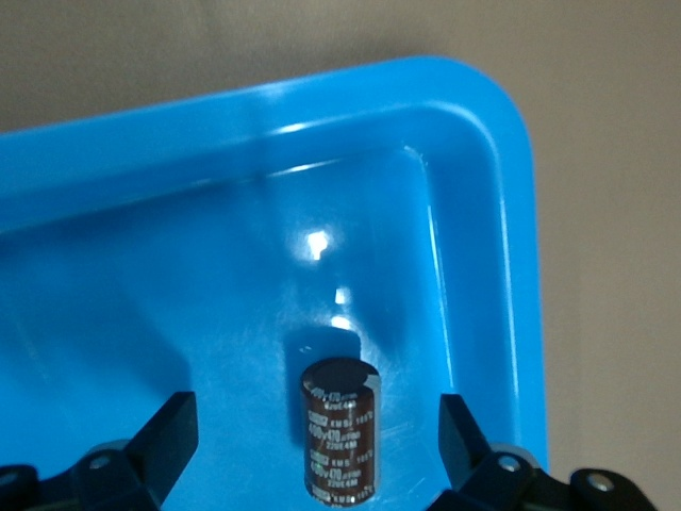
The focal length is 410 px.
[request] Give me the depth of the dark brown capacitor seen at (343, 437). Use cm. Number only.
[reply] 14.1
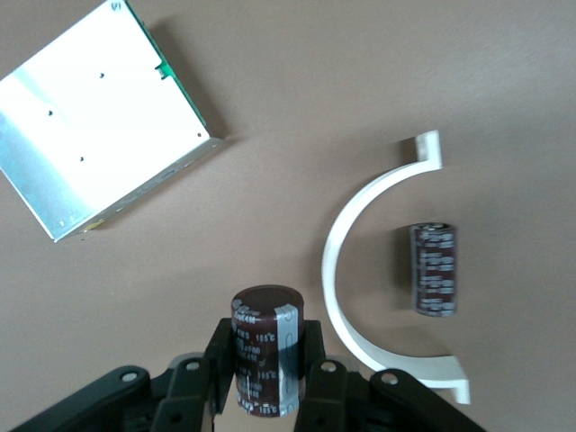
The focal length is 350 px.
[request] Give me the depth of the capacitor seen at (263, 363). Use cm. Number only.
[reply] 13.1
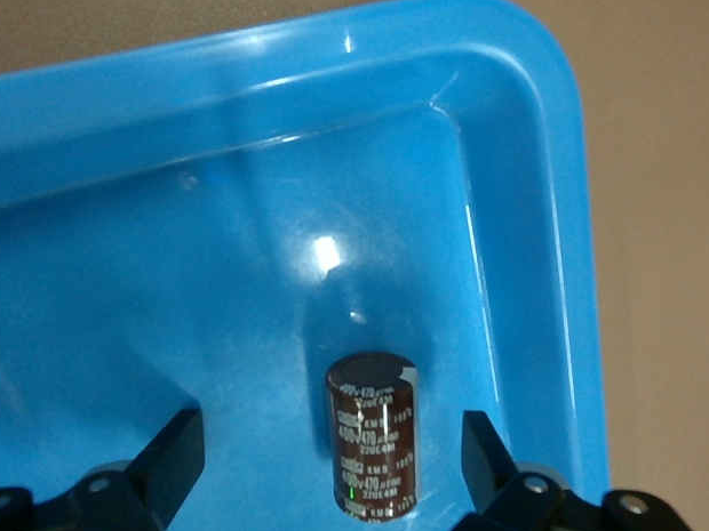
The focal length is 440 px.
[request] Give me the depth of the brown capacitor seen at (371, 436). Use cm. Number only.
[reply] 13.1
